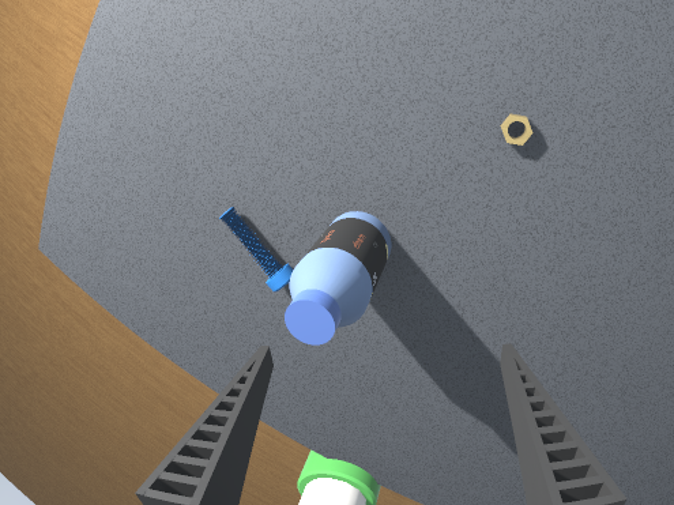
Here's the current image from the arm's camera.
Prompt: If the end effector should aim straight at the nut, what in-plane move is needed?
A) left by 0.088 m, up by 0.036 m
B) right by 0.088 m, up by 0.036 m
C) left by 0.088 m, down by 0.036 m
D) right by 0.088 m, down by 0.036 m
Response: B) right by 0.088 m, up by 0.036 m

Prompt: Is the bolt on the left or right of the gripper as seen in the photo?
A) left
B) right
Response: A) left

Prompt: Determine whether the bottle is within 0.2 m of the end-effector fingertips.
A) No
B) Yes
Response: B) Yes

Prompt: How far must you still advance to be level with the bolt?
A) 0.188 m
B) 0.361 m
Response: A) 0.188 m

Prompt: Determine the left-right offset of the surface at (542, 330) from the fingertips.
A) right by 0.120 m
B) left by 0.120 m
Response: A) right by 0.120 m

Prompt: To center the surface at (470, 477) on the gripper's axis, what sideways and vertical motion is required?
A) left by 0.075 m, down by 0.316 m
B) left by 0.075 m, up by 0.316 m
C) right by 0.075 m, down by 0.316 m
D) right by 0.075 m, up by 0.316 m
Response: C) right by 0.075 m, down by 0.316 m

